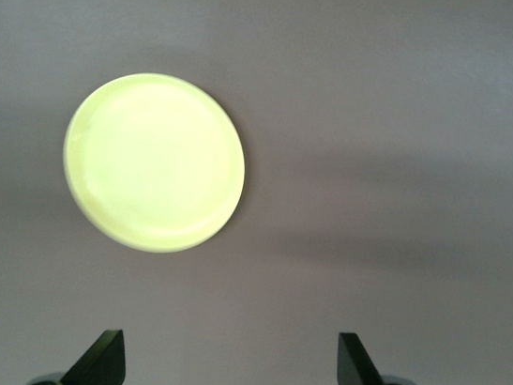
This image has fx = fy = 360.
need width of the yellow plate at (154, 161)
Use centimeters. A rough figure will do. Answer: 19
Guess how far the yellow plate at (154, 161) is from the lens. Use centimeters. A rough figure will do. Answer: 39
